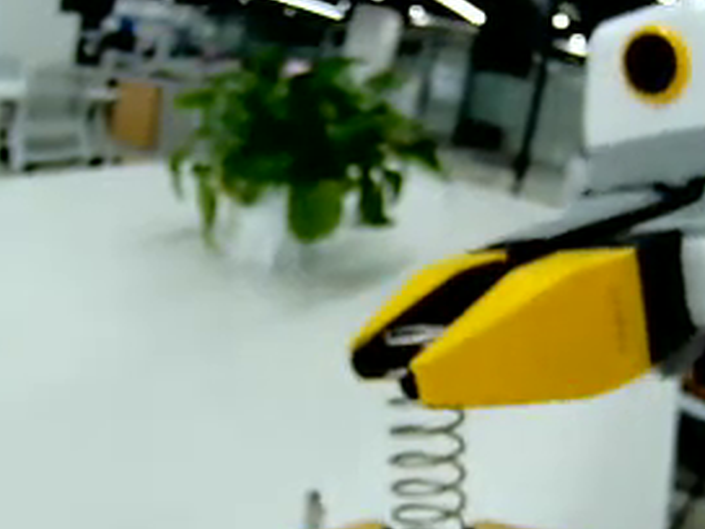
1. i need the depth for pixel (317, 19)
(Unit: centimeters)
571.4 centimeters
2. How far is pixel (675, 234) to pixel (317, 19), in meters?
6.250 meters
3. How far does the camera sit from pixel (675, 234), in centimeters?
10.4 centimeters
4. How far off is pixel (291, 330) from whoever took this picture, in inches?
23.5 inches
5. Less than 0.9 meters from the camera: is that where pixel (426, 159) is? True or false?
true
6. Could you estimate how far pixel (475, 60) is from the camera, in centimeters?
503.4 centimeters
